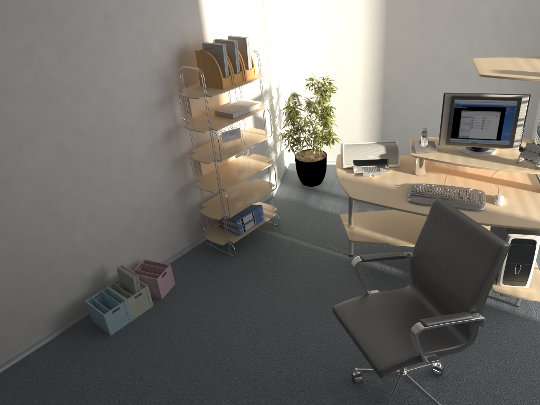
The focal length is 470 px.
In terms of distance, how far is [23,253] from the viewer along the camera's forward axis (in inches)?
117

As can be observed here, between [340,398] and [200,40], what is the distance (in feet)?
8.83

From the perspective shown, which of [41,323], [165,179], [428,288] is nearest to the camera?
[428,288]

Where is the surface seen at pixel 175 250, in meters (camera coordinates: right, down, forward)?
(-0.80, 0.41, 3.98)

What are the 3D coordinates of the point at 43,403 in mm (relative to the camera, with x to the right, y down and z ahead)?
(-1361, 1209, 2810)

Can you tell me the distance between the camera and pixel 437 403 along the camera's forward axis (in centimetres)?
250

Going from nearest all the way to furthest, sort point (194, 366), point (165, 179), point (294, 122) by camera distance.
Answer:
point (194, 366) → point (165, 179) → point (294, 122)

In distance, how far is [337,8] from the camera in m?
4.49

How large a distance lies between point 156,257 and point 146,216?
39cm

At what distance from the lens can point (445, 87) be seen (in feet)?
15.2

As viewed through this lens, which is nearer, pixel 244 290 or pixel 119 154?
pixel 119 154

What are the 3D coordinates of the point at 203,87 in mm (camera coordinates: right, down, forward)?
(-462, -798, 3240)

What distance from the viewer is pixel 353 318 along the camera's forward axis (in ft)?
8.06

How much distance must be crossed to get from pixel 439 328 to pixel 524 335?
3.08 ft

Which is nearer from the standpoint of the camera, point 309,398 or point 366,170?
point 309,398

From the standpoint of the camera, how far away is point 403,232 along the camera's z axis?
11.6 ft

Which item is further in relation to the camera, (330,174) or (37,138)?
(330,174)

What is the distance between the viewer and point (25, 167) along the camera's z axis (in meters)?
2.84

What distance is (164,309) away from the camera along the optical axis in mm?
3444

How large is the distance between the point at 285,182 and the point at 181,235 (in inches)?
58.0

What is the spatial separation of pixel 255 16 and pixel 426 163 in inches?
73.8

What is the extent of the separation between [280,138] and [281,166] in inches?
12.2

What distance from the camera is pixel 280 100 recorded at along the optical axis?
4944mm
